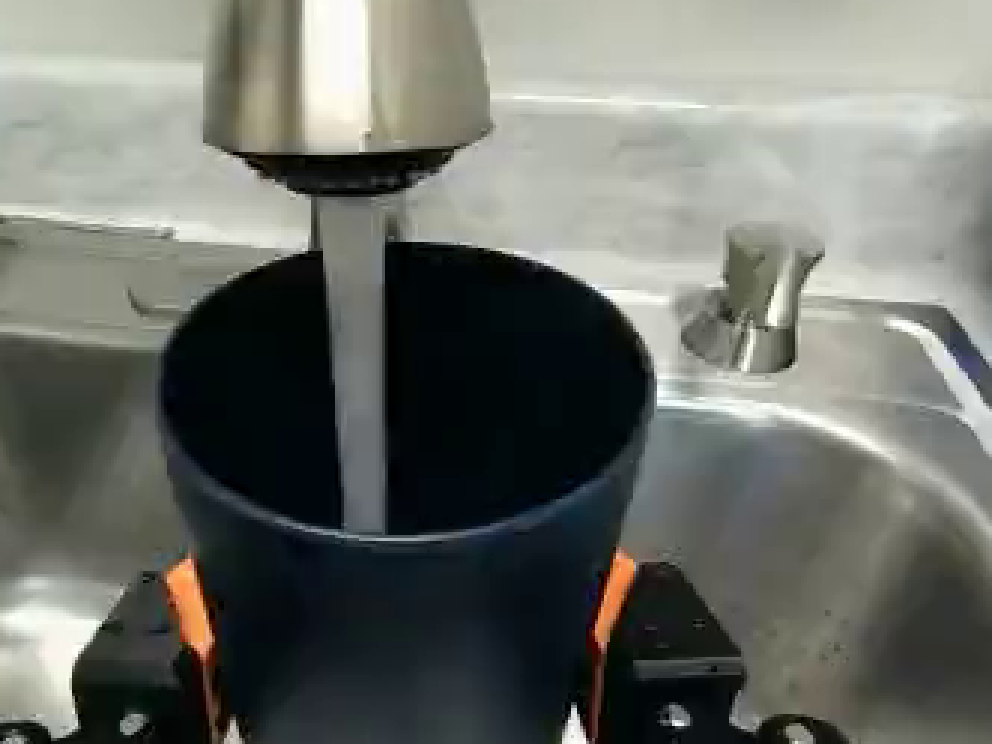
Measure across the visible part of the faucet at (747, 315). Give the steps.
Physical size ≈ 7.1 cm
Opposite edges: (730, 368), (779, 221)
Apparent size = √((779 − 730)² + (368 − 221)²) = 155 px
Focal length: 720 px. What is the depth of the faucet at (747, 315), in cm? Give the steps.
Distance from the camera = focal length × physical size ÷ apparent size = 720 × 7.1 ÷ 155 = 33.0 cm
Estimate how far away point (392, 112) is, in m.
0.11
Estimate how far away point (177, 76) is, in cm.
41.4
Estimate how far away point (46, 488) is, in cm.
42.9
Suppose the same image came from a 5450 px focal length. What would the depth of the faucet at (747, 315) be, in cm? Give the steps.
Distance from the camera = focal length × physical size ÷ apparent size = 5450 × 7.1 ÷ 155 = 249.6 cm
